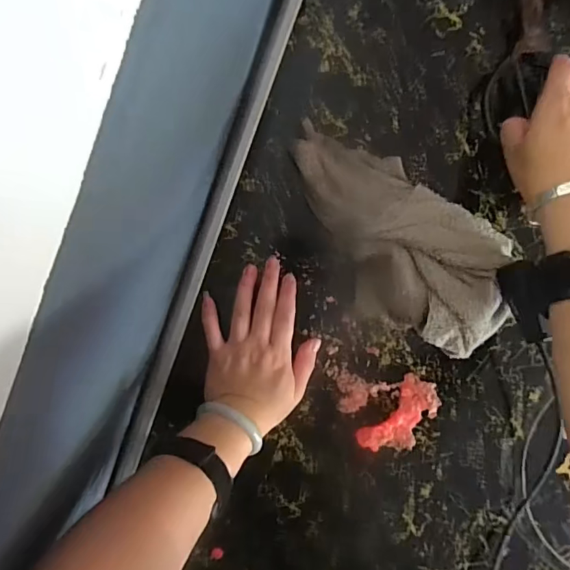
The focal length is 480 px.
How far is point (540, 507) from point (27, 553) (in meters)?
0.464

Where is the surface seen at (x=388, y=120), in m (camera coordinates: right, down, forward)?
(0.100, -0.158, 0.458)

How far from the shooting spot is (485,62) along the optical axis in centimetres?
45.4

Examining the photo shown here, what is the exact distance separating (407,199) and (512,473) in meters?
0.301

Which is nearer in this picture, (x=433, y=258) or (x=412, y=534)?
(x=433, y=258)

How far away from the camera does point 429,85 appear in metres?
0.458

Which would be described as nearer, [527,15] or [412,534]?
[527,15]

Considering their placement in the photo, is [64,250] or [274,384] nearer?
[64,250]

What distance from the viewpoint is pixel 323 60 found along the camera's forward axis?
454 mm

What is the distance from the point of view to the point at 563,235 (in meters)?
0.353

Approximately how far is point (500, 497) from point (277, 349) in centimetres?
28.2

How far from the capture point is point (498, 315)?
443 mm

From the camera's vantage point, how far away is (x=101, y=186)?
20.7cm

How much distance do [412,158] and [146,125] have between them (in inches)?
11.76

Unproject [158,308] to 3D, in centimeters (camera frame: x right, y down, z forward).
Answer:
(-11.4, 2.1, 43.2)

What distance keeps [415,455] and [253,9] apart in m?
0.444

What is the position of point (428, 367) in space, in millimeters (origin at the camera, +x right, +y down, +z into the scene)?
(144, 83, 478)

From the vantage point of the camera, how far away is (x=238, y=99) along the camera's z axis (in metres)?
0.441

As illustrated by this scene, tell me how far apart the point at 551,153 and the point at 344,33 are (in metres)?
0.220

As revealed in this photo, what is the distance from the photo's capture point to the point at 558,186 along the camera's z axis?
37.1cm

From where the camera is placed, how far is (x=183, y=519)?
338 mm

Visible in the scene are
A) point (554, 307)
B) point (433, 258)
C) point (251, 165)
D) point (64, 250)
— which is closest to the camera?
point (64, 250)

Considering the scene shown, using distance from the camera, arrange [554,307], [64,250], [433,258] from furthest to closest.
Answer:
1. [433,258]
2. [554,307]
3. [64,250]
